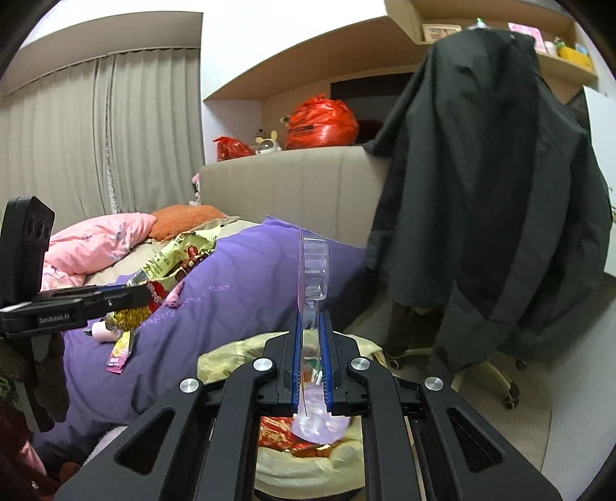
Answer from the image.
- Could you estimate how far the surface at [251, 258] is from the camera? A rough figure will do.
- 75 centimetres
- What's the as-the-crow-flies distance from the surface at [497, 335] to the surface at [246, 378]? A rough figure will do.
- 47 centimetres
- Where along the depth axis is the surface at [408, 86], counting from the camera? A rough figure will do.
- 45 centimetres
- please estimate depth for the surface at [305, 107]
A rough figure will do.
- 93 centimetres
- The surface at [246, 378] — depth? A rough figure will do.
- 7 centimetres
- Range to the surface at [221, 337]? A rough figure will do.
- 42 centimetres
